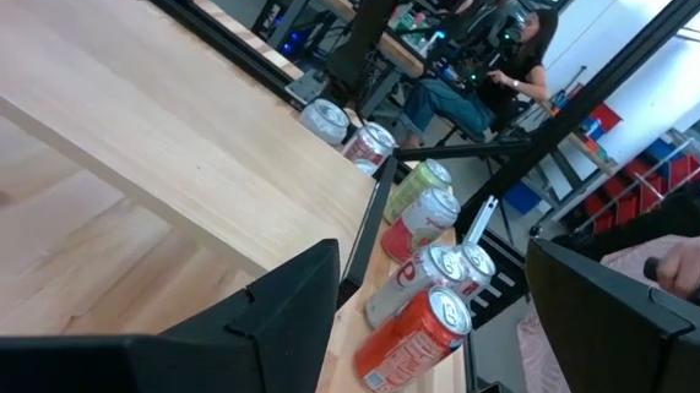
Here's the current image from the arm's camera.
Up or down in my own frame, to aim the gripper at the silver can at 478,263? down
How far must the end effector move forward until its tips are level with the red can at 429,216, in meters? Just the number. 0.397
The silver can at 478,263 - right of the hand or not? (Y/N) Y
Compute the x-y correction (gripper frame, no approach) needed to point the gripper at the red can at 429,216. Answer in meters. 0.035 right; 0.167 down
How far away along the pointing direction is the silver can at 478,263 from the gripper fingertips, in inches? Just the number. 12.2
